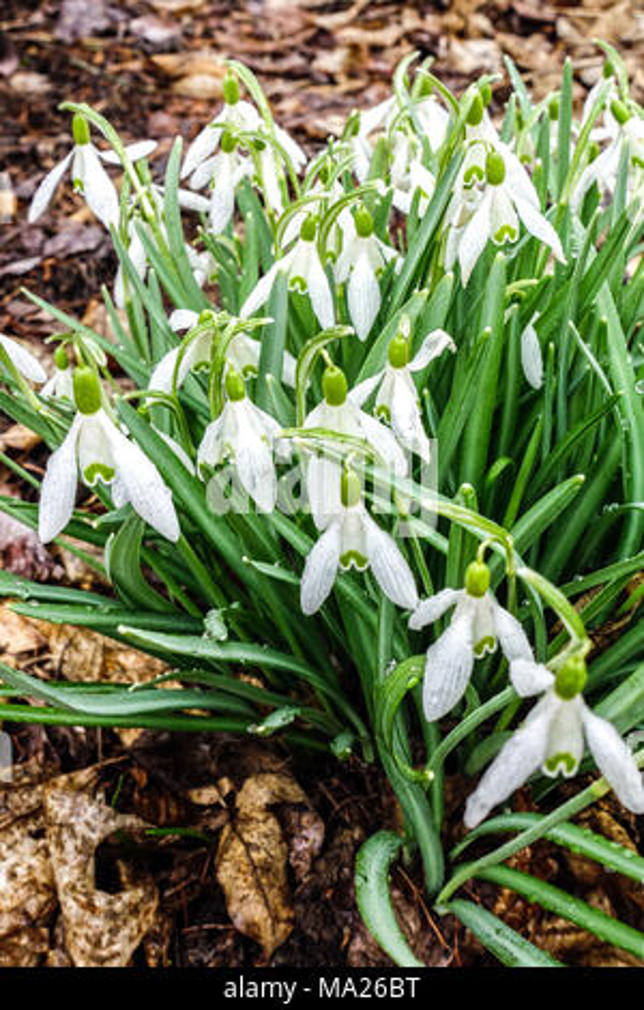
<question>farther from camera: the dried brown leaf at pixel [78, 869] or the green leaf at pixel [381, 897]? Answer in JSON.</question>
<answer>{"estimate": "dried brown leaf"}</answer>
<question>Work out how far the snowdrop flower at pixel [101, 465] is from the camera's viewpoint. Answer in centimeters. Answer in JSON.</question>
<answer>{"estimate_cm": 31.5}</answer>
<question>What is the true 3D distance from the white flower petal at pixel [511, 763] to the dried brown leaf at pixel [78, 869]? Answer in centimeters. Answer in JSON.</question>
<answer>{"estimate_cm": 16.5}</answer>
